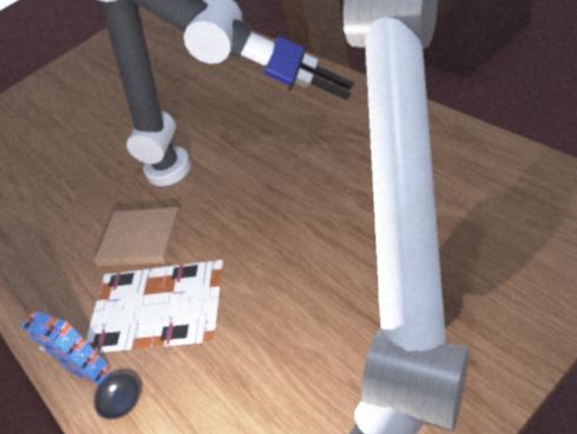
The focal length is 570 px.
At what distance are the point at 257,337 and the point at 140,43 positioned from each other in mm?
680

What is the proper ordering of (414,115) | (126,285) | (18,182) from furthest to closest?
(18,182) > (126,285) > (414,115)

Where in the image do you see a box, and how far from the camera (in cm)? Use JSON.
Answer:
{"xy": [66, 346], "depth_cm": 105.5}

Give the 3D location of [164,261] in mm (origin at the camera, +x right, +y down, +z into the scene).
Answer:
(-293, 105, 1343)

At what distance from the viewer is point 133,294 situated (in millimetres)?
1304

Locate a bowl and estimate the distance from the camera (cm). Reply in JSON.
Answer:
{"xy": [117, 396], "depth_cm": 113.1}

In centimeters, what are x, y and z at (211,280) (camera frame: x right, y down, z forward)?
(-17.3, 14.3, 128.1)

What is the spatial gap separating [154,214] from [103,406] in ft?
1.625

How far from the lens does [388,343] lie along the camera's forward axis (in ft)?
1.870

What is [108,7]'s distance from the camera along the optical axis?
1.168 metres

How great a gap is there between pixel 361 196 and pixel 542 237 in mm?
398

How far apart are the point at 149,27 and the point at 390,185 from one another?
71.08 inches

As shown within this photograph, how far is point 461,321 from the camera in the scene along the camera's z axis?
42.57 inches

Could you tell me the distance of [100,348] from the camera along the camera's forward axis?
122.4 centimetres

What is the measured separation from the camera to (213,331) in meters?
1.189

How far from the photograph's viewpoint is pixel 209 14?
113.6cm

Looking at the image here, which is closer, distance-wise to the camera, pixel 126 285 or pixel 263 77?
pixel 126 285

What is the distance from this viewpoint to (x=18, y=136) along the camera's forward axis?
6.090 ft
